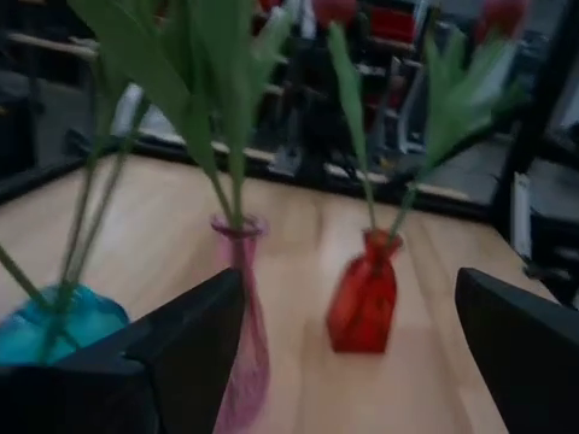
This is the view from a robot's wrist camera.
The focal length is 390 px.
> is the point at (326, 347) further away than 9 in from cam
Yep
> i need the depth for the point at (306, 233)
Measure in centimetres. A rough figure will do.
Approx. 56 cm
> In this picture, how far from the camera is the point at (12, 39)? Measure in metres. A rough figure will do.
Approx. 2.79 m
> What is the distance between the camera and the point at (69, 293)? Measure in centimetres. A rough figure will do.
Approx. 22 cm
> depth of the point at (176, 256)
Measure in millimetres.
Approx. 456 mm
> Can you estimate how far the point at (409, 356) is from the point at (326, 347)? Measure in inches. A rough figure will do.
Approx. 3 in
